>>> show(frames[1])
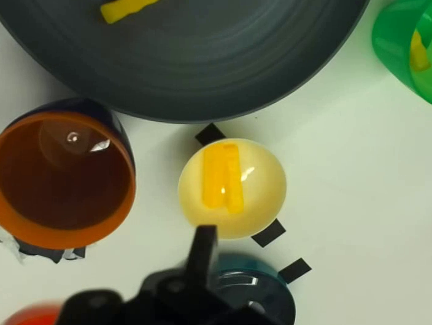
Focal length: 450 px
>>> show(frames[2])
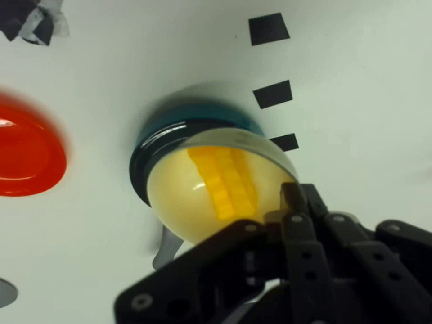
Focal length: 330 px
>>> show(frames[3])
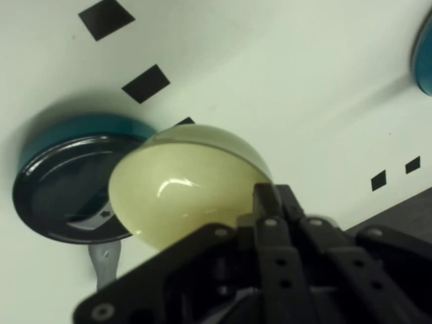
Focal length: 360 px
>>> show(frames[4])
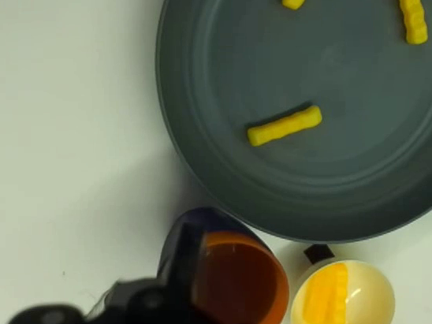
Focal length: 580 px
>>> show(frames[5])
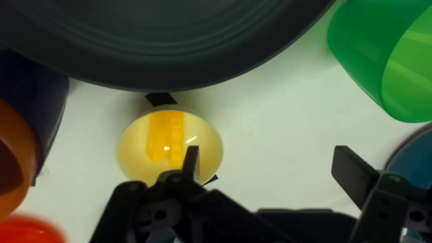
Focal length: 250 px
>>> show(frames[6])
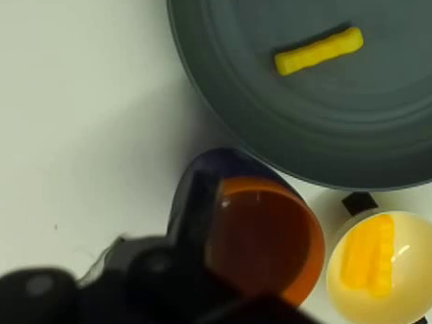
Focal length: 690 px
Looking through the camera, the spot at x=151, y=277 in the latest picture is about twelve centimetres away.
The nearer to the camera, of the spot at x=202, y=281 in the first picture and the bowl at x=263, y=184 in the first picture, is the spot at x=202, y=281 in the first picture.
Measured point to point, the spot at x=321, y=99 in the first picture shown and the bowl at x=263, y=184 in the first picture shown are eight centimetres apart.
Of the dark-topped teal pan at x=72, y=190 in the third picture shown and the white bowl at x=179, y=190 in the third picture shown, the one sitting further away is the dark-topped teal pan.
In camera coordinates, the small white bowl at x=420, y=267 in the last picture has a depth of forty-five centimetres.
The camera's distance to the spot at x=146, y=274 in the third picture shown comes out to ten centimetres.
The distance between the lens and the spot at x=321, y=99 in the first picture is thirty-five centimetres.
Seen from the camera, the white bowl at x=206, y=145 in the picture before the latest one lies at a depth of twenty-two centimetres.
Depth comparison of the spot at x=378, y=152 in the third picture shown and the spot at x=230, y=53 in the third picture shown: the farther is the spot at x=378, y=152 in the third picture shown.
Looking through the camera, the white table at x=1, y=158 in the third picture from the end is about thirty-nine centimetres away.
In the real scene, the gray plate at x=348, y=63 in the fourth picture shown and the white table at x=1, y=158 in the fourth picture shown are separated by twenty-five centimetres, point to point.
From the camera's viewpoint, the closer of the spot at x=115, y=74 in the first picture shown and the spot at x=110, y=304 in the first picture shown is the spot at x=110, y=304 in the first picture shown.
